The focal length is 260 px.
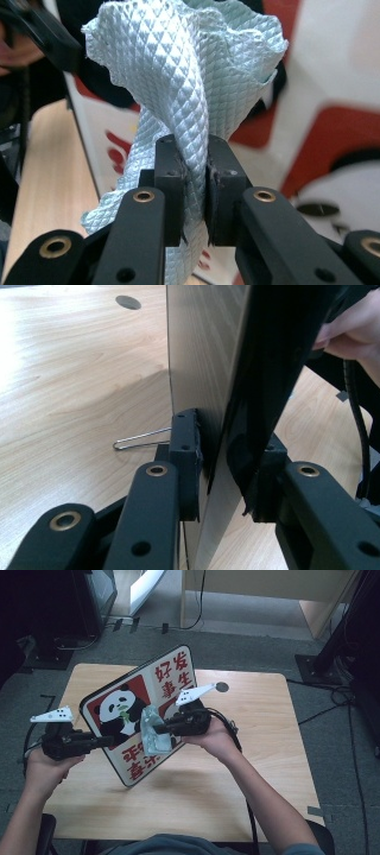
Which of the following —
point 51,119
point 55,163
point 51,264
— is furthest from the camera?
point 51,119

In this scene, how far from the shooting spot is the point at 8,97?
31.8 cm

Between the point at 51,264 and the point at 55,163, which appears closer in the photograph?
the point at 51,264

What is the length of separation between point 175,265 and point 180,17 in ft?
0.281

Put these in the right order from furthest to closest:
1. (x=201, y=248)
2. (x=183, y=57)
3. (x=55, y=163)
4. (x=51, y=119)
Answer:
(x=51, y=119)
(x=55, y=163)
(x=201, y=248)
(x=183, y=57)

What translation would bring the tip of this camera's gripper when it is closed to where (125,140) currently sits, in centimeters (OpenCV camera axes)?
(-4.4, -0.8, 6.4)

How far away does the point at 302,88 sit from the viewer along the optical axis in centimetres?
10.4

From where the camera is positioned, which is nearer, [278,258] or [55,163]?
[278,258]

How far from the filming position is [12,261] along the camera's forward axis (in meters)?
0.264

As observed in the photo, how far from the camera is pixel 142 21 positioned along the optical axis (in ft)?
0.244

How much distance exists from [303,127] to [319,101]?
1.3 cm

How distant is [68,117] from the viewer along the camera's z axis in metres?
0.413

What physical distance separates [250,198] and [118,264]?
38 mm

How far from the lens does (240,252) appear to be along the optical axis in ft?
0.251

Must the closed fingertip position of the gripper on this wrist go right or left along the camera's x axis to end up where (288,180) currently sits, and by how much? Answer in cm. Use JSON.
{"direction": "right", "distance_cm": 4.8}

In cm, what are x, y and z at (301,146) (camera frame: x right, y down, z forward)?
(4.8, 0.2, 11.7)

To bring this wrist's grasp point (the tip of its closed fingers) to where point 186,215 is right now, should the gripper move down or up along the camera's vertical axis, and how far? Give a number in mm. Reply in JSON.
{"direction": "down", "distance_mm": 19}

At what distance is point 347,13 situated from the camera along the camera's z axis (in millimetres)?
86

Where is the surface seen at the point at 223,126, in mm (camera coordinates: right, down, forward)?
(12, -6, 97)

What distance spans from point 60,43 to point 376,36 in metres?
0.149

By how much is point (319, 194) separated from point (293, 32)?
0.241ft

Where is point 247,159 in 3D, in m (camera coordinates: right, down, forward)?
(0.029, 0.009, 0.134)

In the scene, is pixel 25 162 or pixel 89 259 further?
pixel 25 162

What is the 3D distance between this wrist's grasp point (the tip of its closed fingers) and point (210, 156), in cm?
2.8

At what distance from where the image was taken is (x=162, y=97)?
0.085 m

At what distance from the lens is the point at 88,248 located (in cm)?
5.9

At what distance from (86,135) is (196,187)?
0.142 m
